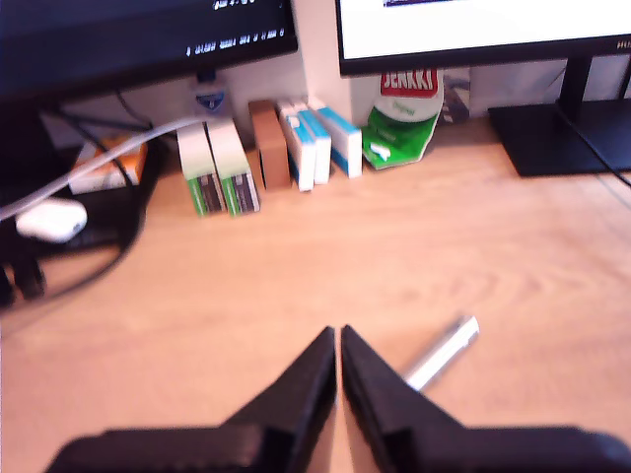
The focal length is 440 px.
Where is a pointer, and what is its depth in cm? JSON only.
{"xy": [442, 352], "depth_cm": 28.6}
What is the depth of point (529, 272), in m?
0.350
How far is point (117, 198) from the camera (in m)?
0.470
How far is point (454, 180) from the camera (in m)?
0.473
